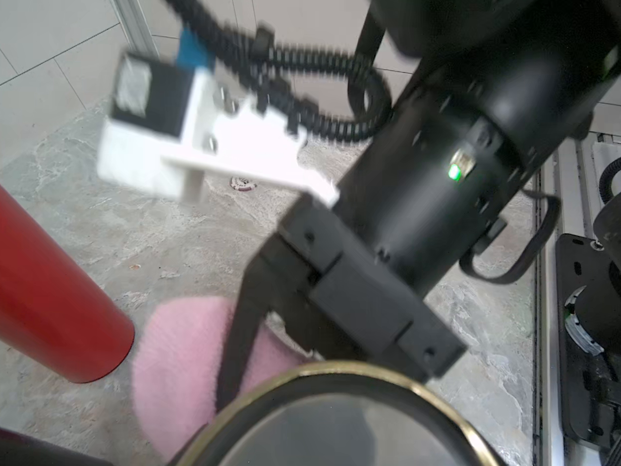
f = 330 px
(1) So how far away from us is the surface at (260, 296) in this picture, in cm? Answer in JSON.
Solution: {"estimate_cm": 11.6}
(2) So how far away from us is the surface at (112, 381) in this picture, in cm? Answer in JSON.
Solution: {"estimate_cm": 29.6}
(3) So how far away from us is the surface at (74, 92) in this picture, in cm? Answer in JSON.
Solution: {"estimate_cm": 59.6}
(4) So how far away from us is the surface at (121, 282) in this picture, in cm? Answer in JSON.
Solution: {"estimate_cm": 36.2}
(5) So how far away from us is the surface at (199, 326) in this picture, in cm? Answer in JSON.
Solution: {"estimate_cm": 14.0}
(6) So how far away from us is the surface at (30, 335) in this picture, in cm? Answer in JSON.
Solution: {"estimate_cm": 23.9}
